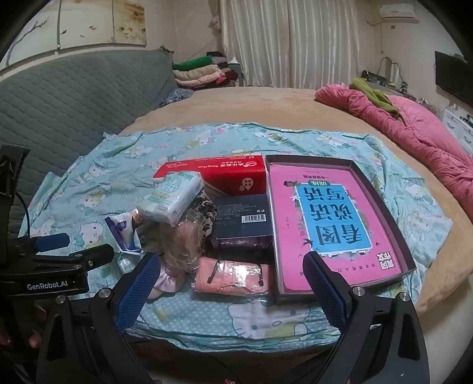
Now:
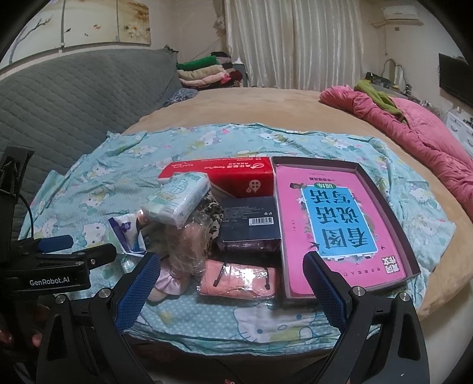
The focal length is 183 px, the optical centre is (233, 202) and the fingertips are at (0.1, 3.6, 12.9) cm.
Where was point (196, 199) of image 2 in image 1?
[190, 197]
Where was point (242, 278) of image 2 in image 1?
[235, 275]
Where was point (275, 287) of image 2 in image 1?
[269, 283]
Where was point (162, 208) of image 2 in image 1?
[156, 207]
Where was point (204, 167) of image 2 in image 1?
[198, 166]
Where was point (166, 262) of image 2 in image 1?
[161, 260]
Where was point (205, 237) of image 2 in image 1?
[198, 235]
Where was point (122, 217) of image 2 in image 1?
[118, 216]
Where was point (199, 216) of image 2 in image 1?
[192, 214]
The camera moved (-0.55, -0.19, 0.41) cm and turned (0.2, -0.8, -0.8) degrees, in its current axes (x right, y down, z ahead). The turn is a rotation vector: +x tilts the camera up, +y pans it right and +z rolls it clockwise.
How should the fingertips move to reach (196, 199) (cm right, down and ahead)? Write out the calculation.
In image 1: (190, 197)
Lens distortion: small
Corrected for the turn = (190, 197) rotated by (-0.2, 0.8, 0.8) degrees = (193, 197)
Disparity in x = 193 − 196 = -3 px, too small to triangulate
Estimated depth ≈ 20.3 cm
Right of the camera = (x − centre x) × depth / focal length = (196 − 233) × 20.3 / 183 = -4.1 cm
Down from the camera = (y − centre y) × depth / focal length = (199 − 202) × 20.3 / 183 = -0.3 cm
From the fingertips = (right, down, depth) − fingertips = (-4.1, -0.3, 20.3) − (0.1, 3.6, 12.9) = (-4.2, -3.9, 7.4) cm
If I closed now, would that point be between the fingertips? no
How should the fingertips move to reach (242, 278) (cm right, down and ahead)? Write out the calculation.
In image 1: (235, 275)
Lens distortion: small
Corrected for the turn = (235, 275) rotated by (-0.2, 0.8, 0.8) degrees = (237, 276)
Disparity in x = 237 − 242 = -5 px, too small to triangulate
Estimated depth ≈ 19.8 cm
Right of the camera ≈ 1.0 cm
Down from the camera ≈ 8.8 cm
From the fingertips = (right, down, depth) − fingertips = (1.0, 8.8, 19.8) − (0.1, 3.6, 12.9) = (0.9, 5.2, 6.9) cm
If I closed now, would that point be between the fingertips? no
